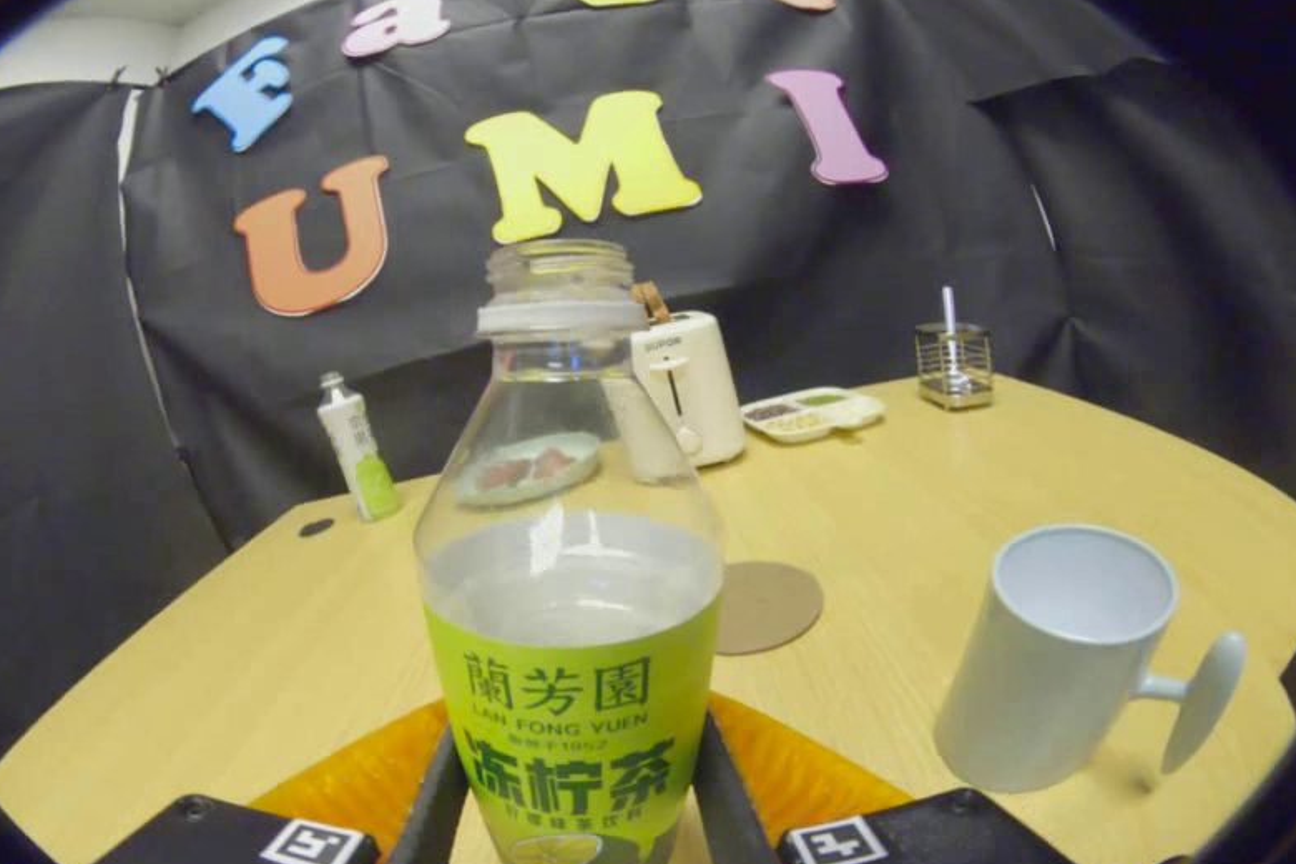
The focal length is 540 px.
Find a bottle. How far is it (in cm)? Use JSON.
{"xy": [565, 532], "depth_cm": 9.0}
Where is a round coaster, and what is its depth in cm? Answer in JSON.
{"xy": [773, 590], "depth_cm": 29.2}
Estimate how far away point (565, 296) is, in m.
0.094
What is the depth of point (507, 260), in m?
0.095
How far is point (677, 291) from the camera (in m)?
0.752
